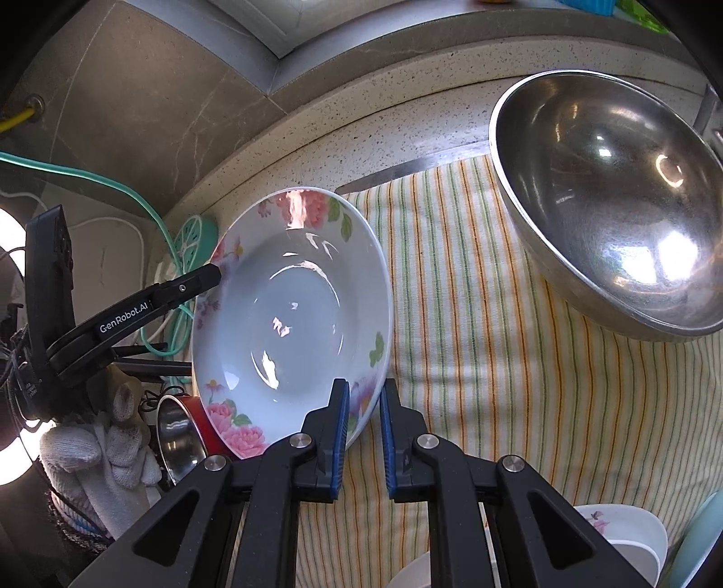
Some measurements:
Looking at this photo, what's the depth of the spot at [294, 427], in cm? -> 16.3 cm.
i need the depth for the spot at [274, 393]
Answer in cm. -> 18.1 cm.
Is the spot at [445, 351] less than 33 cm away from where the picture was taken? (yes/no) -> Yes.
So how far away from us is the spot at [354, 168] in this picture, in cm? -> 25.6 cm.
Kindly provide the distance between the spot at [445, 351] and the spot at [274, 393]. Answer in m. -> 0.116 m.
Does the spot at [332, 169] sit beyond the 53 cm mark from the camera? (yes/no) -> No.
